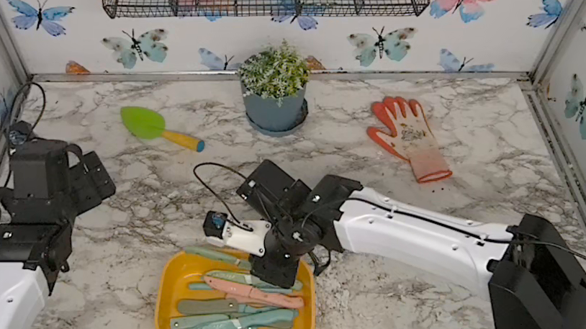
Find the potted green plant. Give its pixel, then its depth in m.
(274, 78), 1.013 m
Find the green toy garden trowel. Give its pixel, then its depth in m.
(149, 124), 1.153 m
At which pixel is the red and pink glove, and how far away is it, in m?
(408, 133), 1.107 m
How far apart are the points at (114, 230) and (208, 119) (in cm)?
30.8
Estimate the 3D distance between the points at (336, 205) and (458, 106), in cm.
67.5
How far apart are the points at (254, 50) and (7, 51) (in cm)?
54.6
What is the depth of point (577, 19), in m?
1.120
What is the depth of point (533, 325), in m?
0.466
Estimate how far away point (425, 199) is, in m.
1.029
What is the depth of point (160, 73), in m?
1.275
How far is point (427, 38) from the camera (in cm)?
120.0
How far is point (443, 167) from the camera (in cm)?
106.0
